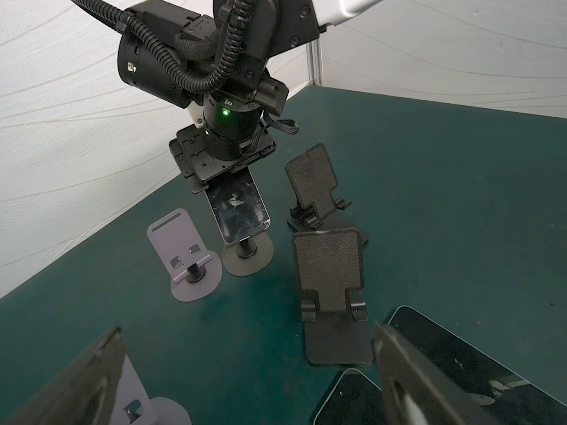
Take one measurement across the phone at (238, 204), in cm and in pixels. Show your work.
True size ≈ 7.0 cm
Opposite edges: (214, 215), (260, 195)
Apparent size = sqrt((260 - 214)^2 + (215 - 195)^2) = 50 px
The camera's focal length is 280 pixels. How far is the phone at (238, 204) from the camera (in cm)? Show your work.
Distance from the camera = focal length * true size / apparent size = 280 * 7.0 / 50 = 39.2 cm
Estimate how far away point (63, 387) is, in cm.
6.5
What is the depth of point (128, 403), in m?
0.246
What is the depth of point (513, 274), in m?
0.321
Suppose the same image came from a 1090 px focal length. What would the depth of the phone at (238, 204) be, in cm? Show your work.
Distance from the camera = focal length * true size / apparent size = 1090 * 7.0 / 50 = 152.6 cm
